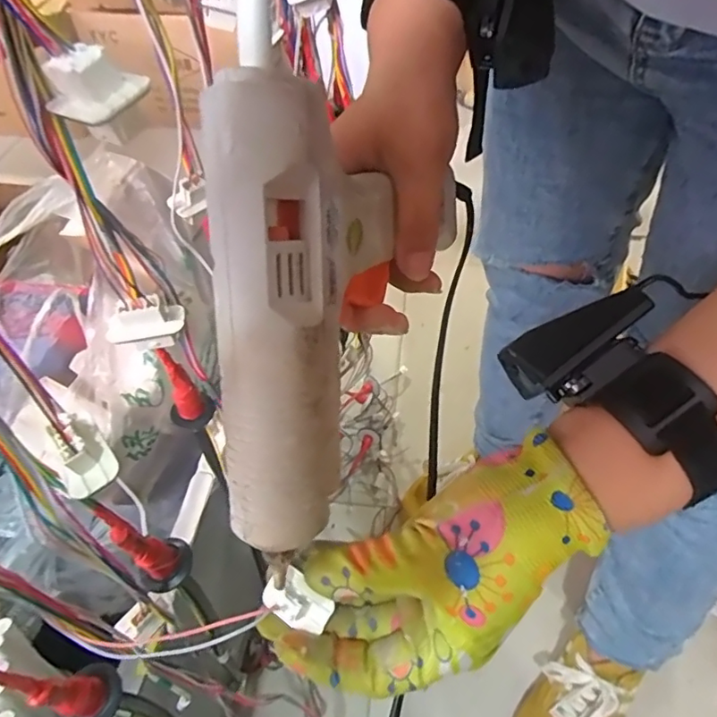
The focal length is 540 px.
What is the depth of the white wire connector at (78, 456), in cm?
22.3
